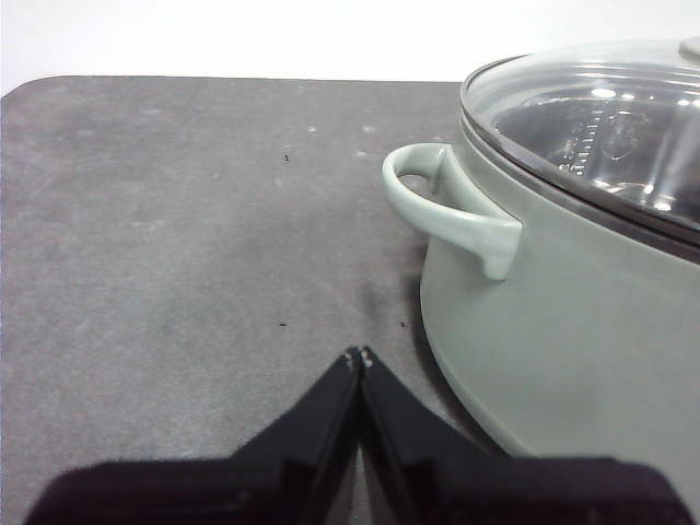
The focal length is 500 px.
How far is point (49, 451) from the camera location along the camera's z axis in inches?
8.89

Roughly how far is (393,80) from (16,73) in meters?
0.523

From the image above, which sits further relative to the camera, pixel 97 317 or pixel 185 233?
pixel 185 233

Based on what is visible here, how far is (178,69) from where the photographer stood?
0.700 meters

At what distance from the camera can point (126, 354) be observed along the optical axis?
0.274 metres

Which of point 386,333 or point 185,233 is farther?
point 185,233

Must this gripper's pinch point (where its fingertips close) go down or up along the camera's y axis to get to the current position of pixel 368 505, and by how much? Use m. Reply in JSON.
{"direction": "down", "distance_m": 0.075}

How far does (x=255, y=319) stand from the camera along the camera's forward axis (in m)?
0.301

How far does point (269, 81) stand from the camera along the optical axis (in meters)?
0.697

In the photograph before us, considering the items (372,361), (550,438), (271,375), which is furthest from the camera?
(271,375)

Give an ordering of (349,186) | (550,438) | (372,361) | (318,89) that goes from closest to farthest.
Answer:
(372,361) → (550,438) → (349,186) → (318,89)

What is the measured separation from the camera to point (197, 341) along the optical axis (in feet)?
0.933

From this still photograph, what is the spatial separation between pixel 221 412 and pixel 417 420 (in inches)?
7.09

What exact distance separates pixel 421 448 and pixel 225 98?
62.3 cm

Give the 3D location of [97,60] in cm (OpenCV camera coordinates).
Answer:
(-35.7, -27.8, 68.4)

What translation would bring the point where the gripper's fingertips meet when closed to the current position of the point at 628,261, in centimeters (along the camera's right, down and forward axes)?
(7.9, -2.7, 1.4)

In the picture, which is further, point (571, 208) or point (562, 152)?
point (562, 152)

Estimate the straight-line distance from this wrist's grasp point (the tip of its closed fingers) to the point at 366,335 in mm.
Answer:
163

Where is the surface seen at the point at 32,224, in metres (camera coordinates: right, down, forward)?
(-0.245, -0.029, 0.375)

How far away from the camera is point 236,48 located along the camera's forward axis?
69.2 cm

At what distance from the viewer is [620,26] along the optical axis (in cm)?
72.6

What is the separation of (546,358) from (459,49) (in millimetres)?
646

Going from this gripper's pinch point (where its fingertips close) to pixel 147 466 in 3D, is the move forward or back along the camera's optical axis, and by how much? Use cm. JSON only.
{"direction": "back", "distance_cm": 7.6}

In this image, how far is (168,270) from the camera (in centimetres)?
33.7

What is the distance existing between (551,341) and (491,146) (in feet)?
0.244

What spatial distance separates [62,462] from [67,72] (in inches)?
25.37

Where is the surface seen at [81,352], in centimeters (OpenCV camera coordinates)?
(-15.1, 4.9, 27.3)
